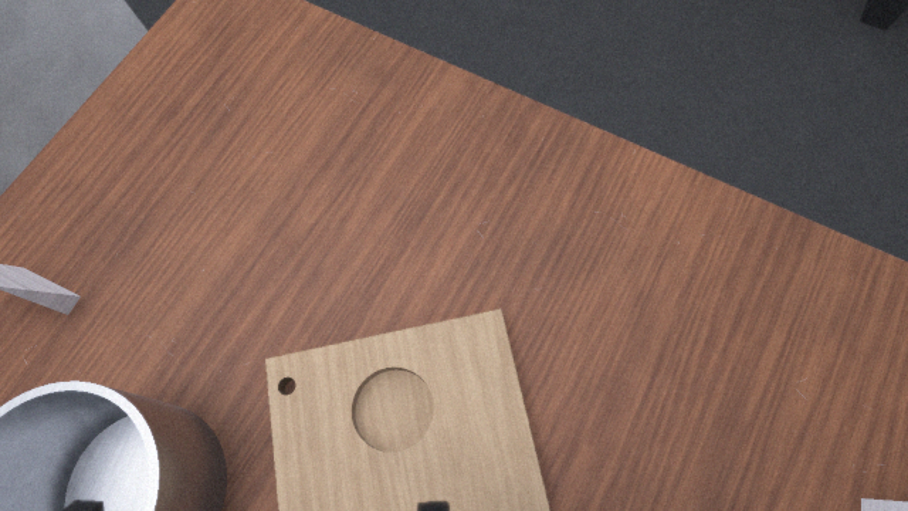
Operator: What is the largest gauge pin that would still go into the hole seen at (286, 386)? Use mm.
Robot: Roughly 9 mm.
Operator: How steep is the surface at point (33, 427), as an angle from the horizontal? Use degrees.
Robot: Roughly 89°.
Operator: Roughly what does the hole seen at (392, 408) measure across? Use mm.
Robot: Roughly 41 mm.
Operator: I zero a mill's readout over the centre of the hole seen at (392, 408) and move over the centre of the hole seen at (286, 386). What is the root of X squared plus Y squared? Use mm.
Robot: Roughly 56 mm.
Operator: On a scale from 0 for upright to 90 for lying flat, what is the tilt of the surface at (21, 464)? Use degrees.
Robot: Roughly 2°.
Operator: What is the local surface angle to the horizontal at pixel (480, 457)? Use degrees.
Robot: Roughly 0°.
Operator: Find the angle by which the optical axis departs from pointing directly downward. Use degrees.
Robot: Roughly 21°.
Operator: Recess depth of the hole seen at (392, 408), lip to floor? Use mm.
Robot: Roughly 9 mm.
